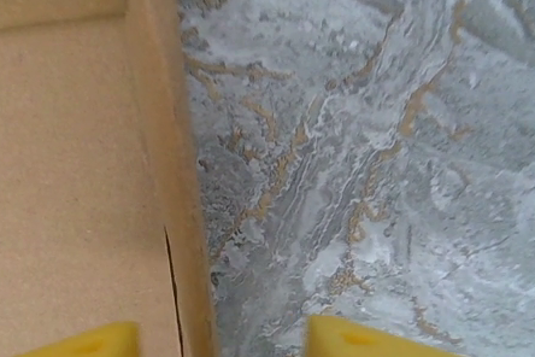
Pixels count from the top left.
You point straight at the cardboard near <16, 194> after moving 6.0 cm left and 0.5 cm up.
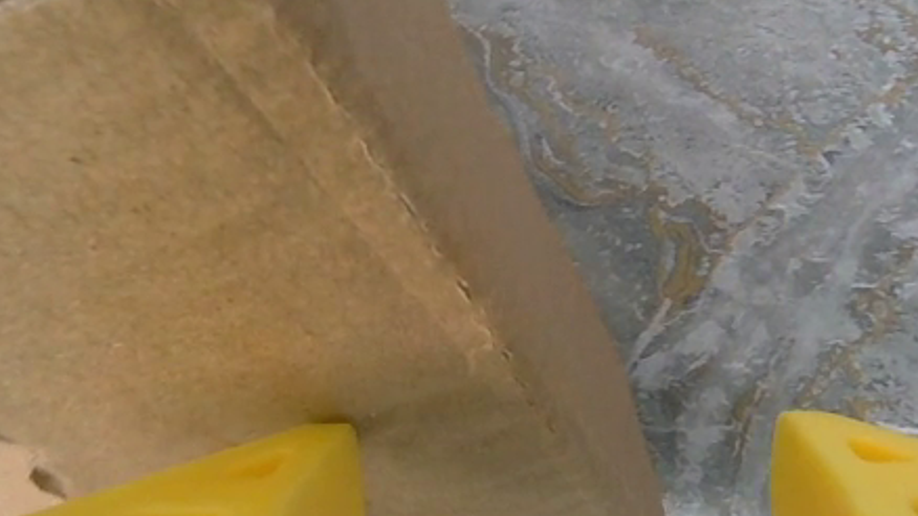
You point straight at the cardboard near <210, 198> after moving 3.0 cm left and 3.8 cm up.
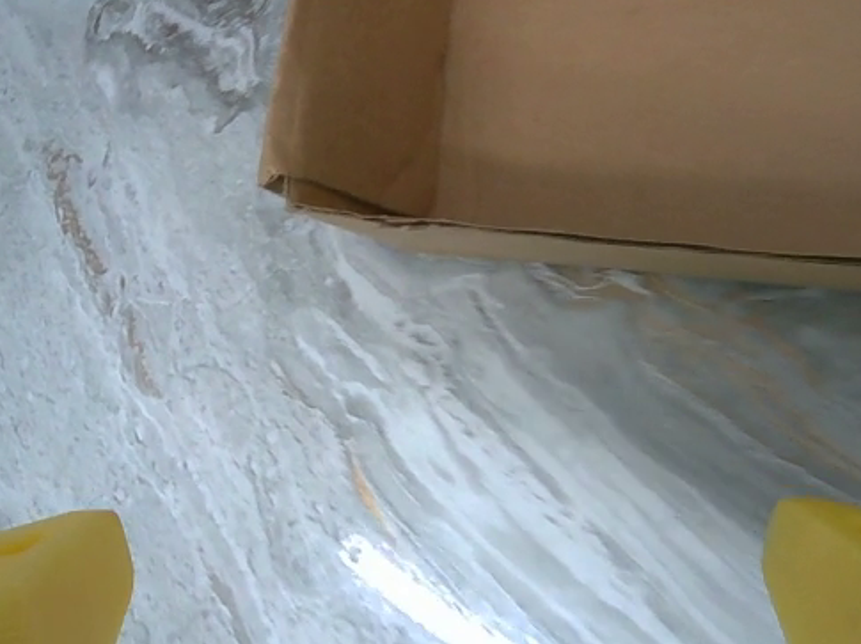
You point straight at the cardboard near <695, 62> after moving 5.9 cm right and 4.8 cm up.
